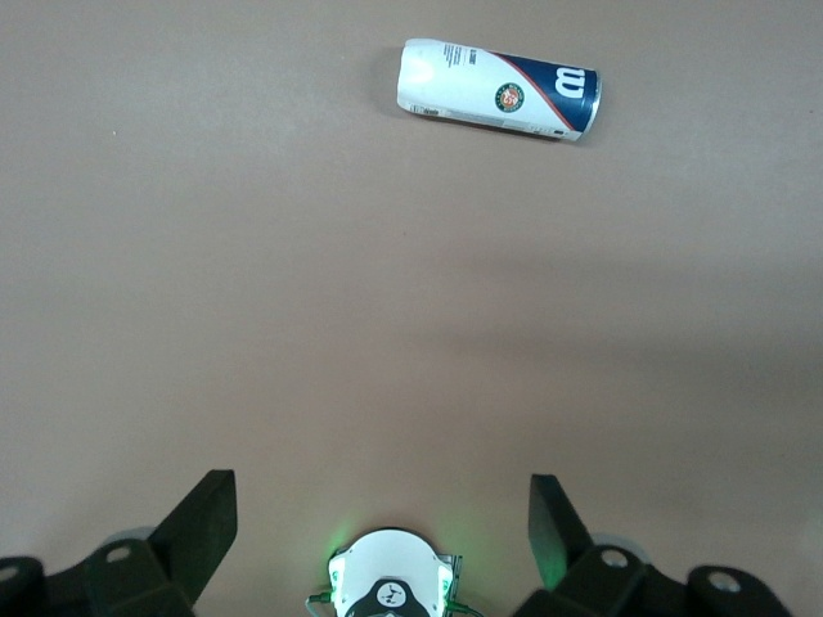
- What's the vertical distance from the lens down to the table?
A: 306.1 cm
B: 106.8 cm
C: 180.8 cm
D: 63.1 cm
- D
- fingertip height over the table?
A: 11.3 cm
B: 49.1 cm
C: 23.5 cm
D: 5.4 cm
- B
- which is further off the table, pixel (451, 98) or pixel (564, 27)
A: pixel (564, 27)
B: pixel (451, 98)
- B
